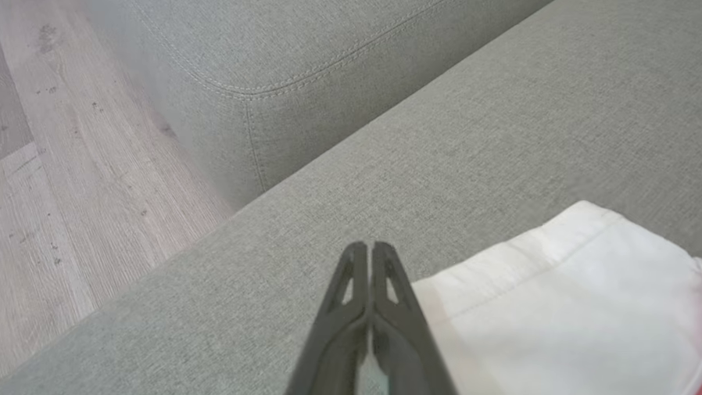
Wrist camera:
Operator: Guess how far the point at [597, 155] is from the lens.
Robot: approx. 21.3 cm
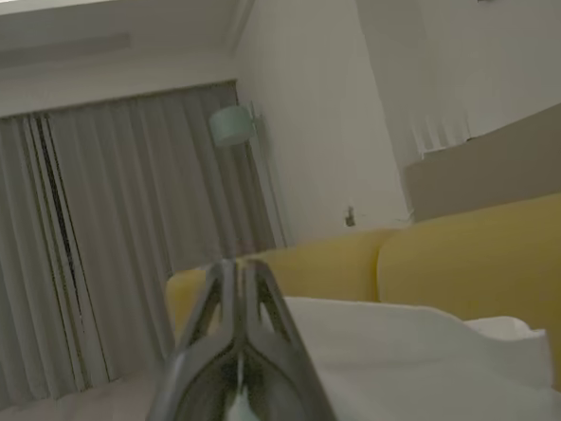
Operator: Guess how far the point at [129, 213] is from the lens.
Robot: approx. 334.8 cm
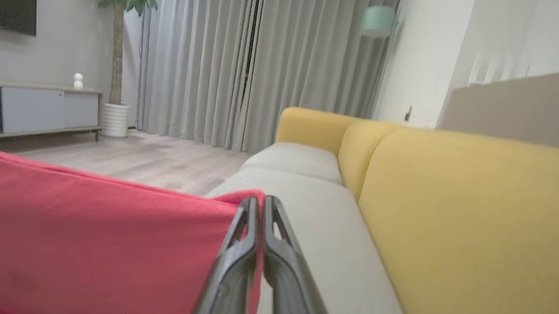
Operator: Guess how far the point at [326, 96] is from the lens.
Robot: approx. 336.1 cm
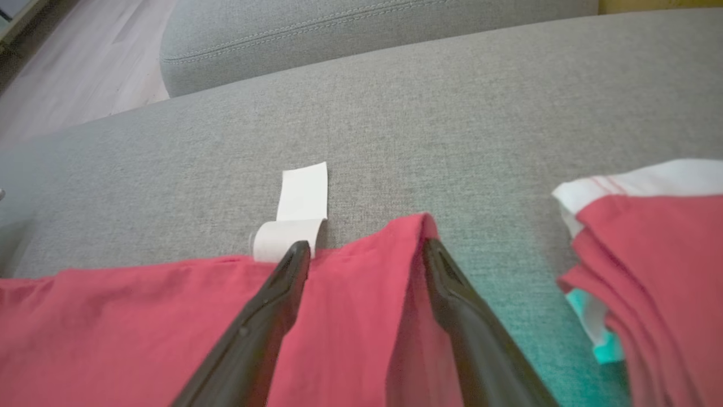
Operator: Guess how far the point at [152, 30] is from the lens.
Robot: approx. 118.0 cm
